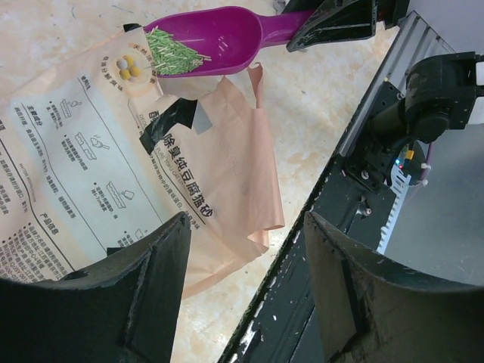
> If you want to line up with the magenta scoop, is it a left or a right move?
Left.
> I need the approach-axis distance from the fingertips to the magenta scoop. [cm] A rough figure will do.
22 cm.
